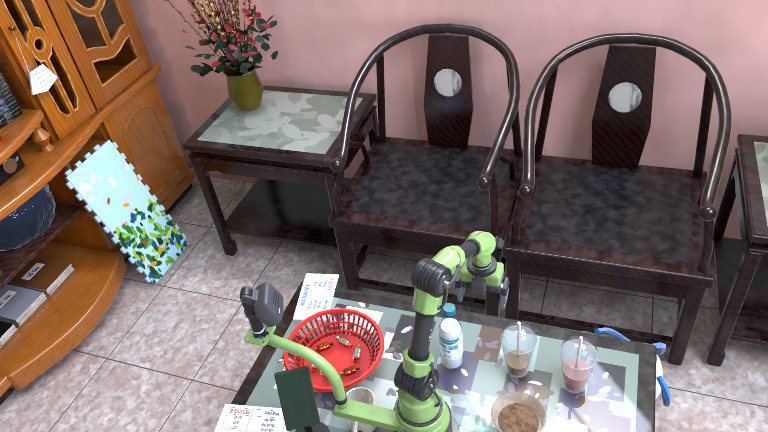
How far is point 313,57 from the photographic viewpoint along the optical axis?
2671mm

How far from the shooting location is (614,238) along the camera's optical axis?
2.07 m

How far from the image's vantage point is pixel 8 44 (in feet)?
7.16

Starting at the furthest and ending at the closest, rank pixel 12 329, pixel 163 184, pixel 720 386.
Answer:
pixel 163 184 > pixel 12 329 > pixel 720 386

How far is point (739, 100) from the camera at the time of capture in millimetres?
2207

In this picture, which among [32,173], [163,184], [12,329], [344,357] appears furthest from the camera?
[163,184]

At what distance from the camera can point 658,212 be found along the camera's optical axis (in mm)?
2138

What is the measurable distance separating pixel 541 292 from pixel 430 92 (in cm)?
91.0

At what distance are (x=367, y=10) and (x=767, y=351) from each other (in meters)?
1.91

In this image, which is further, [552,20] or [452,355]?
[552,20]

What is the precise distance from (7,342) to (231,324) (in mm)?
861

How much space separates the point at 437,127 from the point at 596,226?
0.76 m

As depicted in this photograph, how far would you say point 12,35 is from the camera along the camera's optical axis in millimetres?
2184

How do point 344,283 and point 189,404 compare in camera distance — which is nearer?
point 189,404

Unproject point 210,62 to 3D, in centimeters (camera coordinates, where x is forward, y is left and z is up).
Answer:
(287.1, 79.2, 70.1)

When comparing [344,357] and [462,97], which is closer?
[344,357]

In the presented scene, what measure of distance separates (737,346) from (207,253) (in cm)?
219.7

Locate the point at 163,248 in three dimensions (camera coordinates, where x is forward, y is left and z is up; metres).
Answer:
(2.841, 0.996, -0.147)

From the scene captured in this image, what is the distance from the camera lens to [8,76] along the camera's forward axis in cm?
226.8

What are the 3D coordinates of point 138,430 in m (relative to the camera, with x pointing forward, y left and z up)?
(2.226, 0.869, -0.759)

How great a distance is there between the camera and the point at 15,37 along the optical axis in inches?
85.62

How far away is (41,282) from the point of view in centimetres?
265.7

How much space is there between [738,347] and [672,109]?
88.1 centimetres
